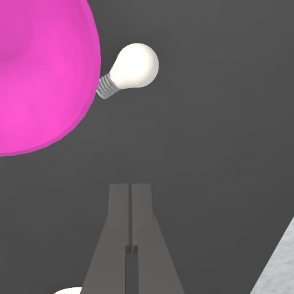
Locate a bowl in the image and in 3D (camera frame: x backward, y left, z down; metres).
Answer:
(12,73), at (-0.199, 0.090, -0.049)

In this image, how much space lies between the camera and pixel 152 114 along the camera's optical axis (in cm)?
23.9

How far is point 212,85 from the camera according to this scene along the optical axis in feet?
0.74

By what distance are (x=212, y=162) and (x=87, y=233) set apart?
16.5cm

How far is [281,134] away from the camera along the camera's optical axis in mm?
265

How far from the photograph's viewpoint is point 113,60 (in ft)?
0.67

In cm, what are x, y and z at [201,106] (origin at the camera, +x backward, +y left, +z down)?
(-23.8, -4.2, -3.1)

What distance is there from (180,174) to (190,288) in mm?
264

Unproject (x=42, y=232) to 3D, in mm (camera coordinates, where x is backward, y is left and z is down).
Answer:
(-337, 117, 96)

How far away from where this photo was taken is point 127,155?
10.50 inches

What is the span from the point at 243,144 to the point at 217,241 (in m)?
0.16

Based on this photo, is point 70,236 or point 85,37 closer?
point 85,37

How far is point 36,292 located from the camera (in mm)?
441

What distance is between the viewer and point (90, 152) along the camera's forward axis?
26.1cm

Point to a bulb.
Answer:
(130,70)

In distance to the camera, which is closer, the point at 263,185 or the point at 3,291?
the point at 263,185

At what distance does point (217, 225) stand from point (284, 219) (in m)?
0.07

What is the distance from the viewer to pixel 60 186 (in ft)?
0.94

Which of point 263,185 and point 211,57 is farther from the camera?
point 263,185
